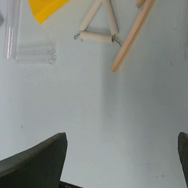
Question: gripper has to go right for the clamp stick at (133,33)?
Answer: yes

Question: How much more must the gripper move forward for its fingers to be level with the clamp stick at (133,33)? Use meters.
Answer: Around 0.165 meters to go.

